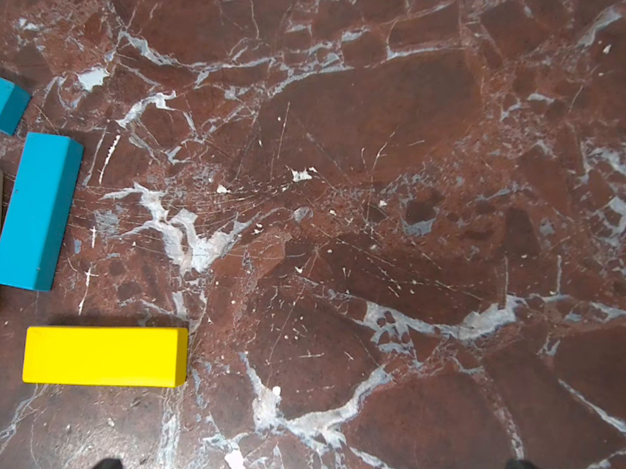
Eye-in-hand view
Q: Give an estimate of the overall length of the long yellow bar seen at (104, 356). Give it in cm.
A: 9.6 centimeters
